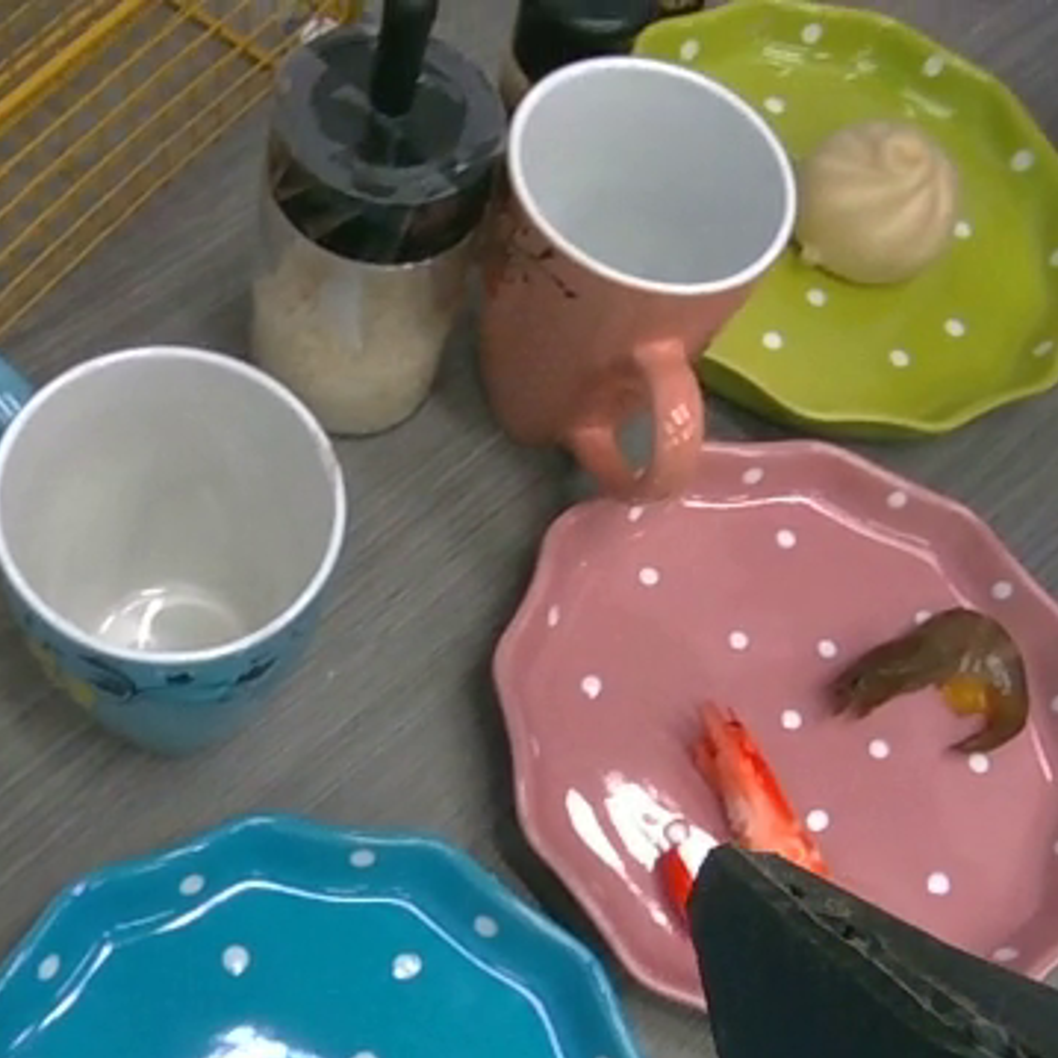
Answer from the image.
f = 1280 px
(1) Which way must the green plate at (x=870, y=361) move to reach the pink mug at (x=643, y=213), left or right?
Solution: left
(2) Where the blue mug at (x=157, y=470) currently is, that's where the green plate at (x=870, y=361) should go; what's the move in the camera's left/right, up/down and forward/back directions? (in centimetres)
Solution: left: 23.5; down: 6.2; back: 12.2
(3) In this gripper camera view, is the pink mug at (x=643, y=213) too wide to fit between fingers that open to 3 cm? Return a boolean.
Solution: True
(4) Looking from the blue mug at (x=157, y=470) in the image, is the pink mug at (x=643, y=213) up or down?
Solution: up
